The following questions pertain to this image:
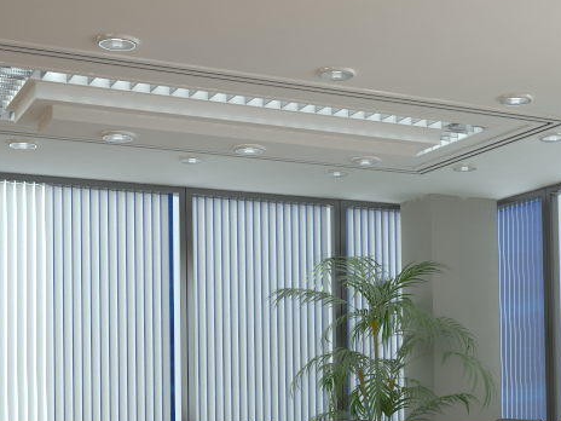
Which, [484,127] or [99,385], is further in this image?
[99,385]

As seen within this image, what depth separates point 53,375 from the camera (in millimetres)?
9574

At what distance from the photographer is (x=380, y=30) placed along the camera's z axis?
5.88 m

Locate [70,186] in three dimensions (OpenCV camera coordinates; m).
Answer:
(-1.86, -0.19, 9.89)

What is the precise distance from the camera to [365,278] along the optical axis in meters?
11.0

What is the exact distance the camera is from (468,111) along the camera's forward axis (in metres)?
7.48

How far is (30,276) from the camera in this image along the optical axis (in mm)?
9629

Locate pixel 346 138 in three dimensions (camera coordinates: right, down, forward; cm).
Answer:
(48, -52, 786)

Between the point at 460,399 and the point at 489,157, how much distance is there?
2342 mm

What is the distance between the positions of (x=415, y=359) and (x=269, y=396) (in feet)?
5.00

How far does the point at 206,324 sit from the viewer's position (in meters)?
10.2

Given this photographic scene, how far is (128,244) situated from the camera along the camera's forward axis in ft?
32.9

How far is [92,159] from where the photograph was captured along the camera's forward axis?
9.04m

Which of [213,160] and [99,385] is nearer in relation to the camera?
[213,160]

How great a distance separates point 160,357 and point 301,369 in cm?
134

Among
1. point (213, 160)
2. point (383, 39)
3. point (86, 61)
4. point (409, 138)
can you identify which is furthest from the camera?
point (213, 160)

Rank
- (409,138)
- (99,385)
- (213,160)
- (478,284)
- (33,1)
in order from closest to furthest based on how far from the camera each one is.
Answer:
(33,1), (409,138), (213,160), (99,385), (478,284)

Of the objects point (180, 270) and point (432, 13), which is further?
point (180, 270)

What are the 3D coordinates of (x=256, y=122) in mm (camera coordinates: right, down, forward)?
(-152, -586, 7444)

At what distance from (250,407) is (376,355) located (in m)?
1.37

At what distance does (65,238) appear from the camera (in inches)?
386

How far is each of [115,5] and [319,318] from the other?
566 centimetres

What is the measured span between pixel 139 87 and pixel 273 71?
970 millimetres
